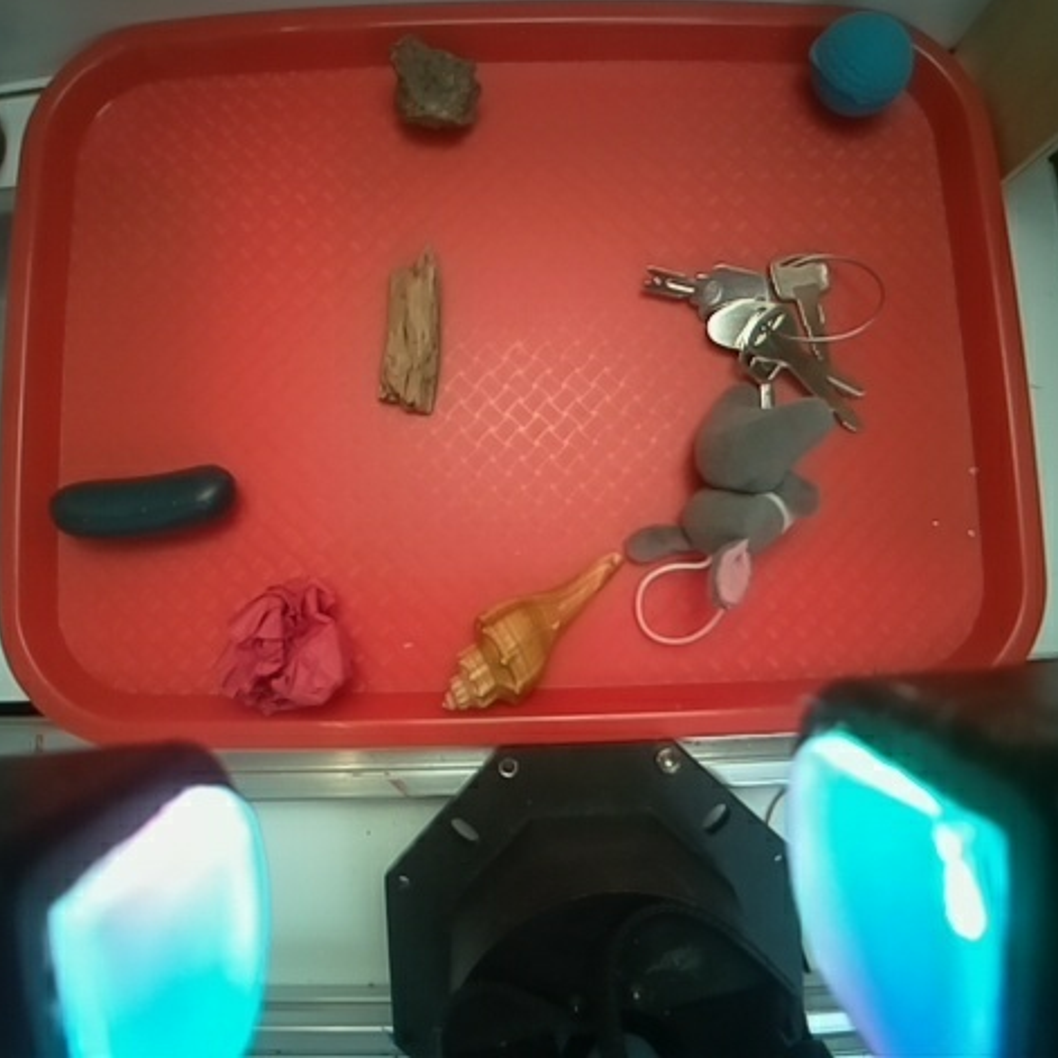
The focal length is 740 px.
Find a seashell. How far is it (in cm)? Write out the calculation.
Pixel: (522, 636)
Edges: (501, 607), (555, 646)
Size in the image = sqrt((555 - 501)**2 + (646 - 607)**2) = 67 px
True size ~ 2.5 cm
Depth = focal length * true size / size in the image = 740 * 2.5 / 67 = 27.6 cm
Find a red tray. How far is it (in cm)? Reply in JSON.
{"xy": [52, 320], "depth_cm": 29.6}
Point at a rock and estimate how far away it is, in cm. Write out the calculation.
Pixel: (436, 81)
Edges: (434, 48), (434, 131)
Size in the image = 131 - 48 = 83 px
True size ~ 3.4 cm
Depth = focal length * true size / size in the image = 740 * 3.4 / 83 = 30.3 cm
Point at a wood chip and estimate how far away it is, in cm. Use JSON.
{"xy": [414, 333], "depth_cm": 28.9}
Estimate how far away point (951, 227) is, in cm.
31.2
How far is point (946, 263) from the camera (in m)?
0.311
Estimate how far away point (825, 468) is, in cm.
30.2
